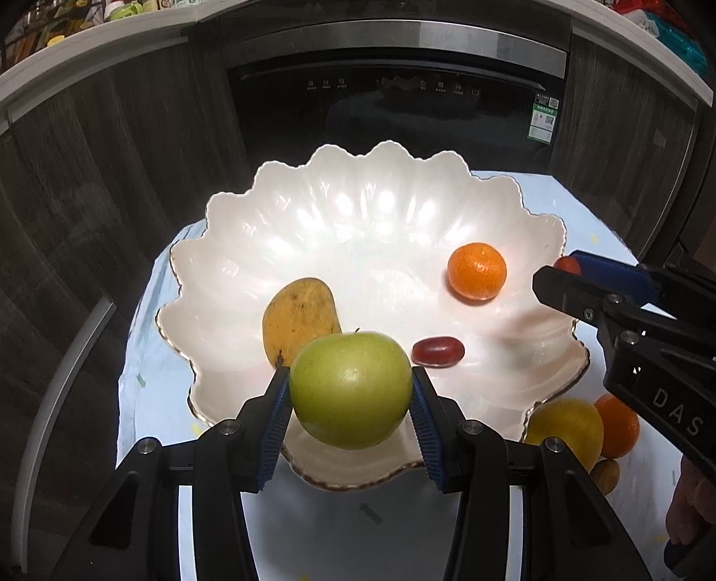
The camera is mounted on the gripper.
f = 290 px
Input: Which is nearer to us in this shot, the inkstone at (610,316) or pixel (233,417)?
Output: Not in this picture
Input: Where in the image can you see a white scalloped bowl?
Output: (241,272)
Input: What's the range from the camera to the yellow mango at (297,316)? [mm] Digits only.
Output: 161
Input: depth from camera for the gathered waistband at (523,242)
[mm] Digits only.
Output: Can't see any gathered waistband
